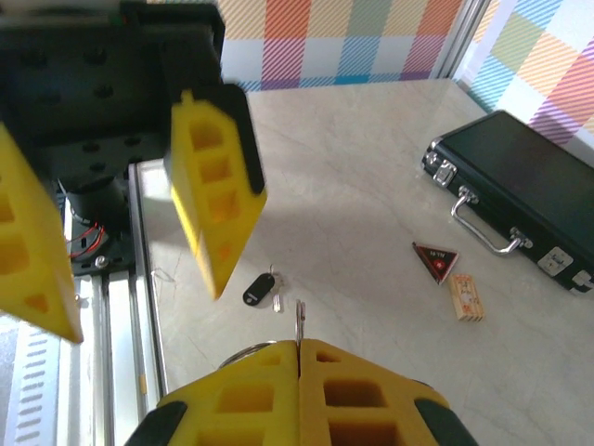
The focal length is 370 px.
> Checking: how far is pixel (528,413) from my camera right now?
Roughly 39.1 centimeters.
> Are the camera and the tiny key @ (262,290) separated by more than 30 centimeters?
Yep.
> Estimate how far from the lens pixel (578,190) is.
53.8 centimeters from the camera.
> Say the depth of pixel (511,371).
41.9 centimeters or so.
